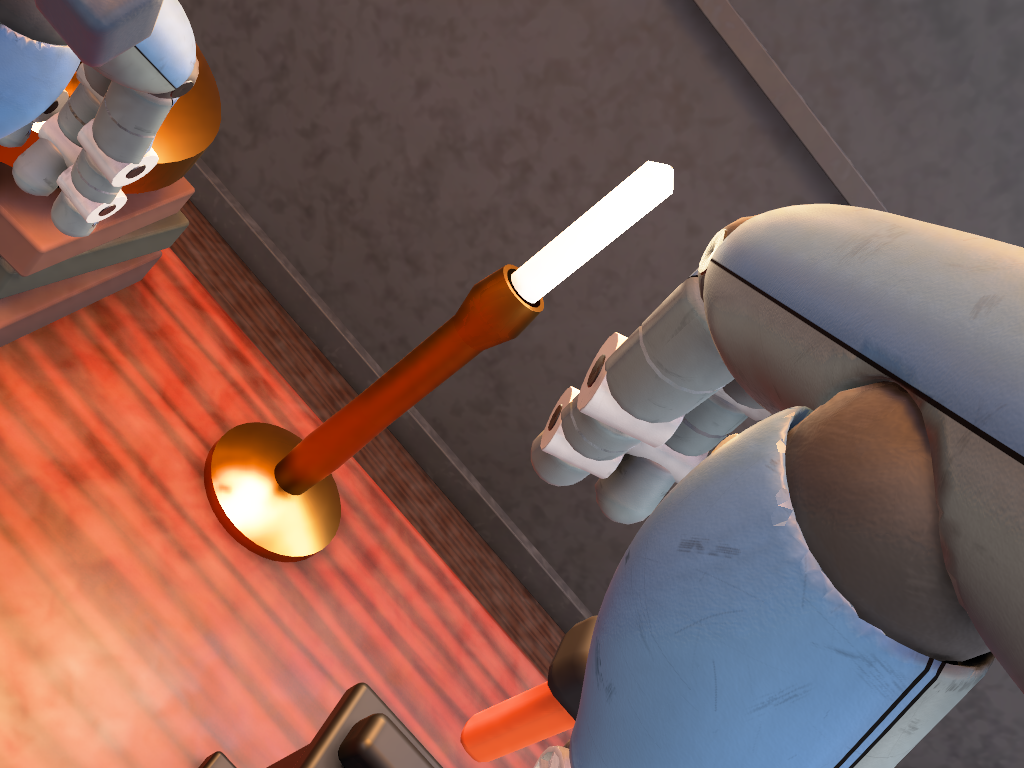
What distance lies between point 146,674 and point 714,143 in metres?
1.572

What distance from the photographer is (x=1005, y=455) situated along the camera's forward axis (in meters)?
0.091

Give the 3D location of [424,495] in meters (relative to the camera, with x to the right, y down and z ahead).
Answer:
(-0.228, 0.290, 2.220)

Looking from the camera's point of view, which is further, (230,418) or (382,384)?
(230,418)

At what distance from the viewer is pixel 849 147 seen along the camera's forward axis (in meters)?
1.749

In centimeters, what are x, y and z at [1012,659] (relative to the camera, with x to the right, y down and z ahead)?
(5.2, 2.9, 9.0)

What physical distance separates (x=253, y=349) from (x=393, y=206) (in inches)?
50.66

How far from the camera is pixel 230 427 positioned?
2.642 ft

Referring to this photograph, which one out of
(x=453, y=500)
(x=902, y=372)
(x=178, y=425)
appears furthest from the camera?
(x=453, y=500)

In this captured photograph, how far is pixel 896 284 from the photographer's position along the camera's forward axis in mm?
124

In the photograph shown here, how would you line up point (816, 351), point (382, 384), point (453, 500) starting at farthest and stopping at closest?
point (453, 500) → point (382, 384) → point (816, 351)

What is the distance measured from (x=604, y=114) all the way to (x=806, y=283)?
182.8 cm

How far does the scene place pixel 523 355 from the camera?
215.4 cm

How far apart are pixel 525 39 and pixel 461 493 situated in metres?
1.128

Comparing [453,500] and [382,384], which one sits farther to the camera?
[453,500]

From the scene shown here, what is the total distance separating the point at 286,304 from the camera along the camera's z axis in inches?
86.84

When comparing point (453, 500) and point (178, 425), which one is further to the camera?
point (453, 500)

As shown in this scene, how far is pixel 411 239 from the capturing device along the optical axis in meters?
2.128

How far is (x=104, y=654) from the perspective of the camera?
603mm

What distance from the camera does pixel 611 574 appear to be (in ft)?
7.620

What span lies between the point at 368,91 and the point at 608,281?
723 millimetres

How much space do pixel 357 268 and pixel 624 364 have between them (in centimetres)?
203.4

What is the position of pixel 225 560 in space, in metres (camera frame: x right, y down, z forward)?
(-0.242, 0.149, 0.720)
